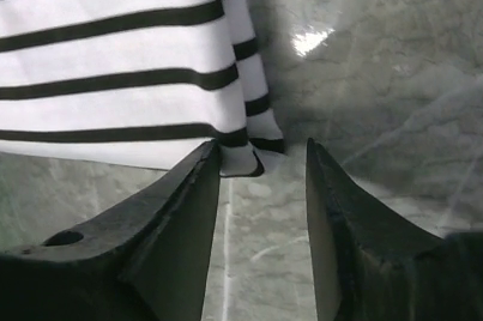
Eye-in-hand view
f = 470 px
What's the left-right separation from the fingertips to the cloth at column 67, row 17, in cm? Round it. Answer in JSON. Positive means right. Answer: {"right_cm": -6}
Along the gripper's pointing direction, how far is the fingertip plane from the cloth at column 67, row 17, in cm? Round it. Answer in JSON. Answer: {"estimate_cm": 3}
